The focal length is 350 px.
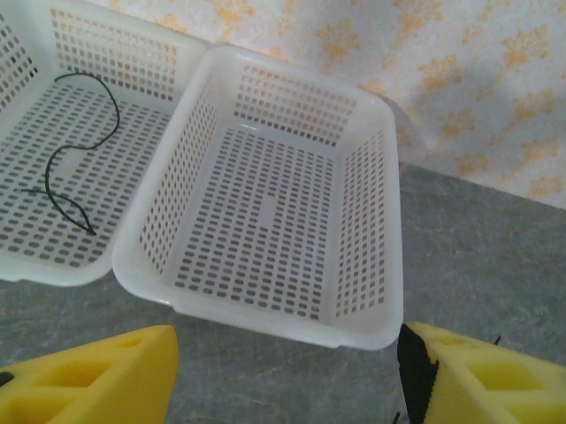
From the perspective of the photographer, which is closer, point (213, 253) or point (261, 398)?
point (261, 398)

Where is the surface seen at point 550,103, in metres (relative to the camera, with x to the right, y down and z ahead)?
(0.369, -0.148, 0.468)

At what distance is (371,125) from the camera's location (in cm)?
48.7

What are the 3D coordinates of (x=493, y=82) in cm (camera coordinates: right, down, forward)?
(28.3, -17.2, 45.5)

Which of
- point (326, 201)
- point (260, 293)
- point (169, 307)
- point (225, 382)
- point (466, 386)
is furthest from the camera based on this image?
point (326, 201)

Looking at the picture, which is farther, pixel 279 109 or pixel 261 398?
pixel 279 109

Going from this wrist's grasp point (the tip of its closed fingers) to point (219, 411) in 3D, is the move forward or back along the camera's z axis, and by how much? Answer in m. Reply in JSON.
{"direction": "forward", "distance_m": 0.245}

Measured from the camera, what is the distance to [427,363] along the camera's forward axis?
74 mm

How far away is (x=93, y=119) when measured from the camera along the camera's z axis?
47.1 cm

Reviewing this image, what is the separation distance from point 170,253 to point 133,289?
11.4 cm

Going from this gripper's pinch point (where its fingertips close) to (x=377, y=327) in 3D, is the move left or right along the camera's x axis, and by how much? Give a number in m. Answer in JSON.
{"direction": "right", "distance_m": 0.090}

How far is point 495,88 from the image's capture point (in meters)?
0.461

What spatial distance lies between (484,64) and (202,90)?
355 mm

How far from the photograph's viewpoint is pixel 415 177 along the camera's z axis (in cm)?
57.4

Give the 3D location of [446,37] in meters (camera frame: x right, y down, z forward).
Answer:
(0.202, -0.212, 0.417)

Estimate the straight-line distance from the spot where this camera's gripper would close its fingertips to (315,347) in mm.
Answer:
324

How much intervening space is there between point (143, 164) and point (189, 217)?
104 mm

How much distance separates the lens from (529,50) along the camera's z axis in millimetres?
416

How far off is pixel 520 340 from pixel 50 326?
1.857ft

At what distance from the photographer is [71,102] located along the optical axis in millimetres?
477

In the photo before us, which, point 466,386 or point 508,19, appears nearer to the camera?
point 466,386

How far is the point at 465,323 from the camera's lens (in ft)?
1.492

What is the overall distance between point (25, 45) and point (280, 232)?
41.2cm

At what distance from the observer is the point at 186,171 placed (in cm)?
40.9

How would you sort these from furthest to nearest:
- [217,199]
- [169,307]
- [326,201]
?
[326,201], [217,199], [169,307]

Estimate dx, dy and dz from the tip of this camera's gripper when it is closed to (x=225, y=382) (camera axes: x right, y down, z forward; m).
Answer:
(-0.056, 0.138, 0.259)

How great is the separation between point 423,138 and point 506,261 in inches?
8.99
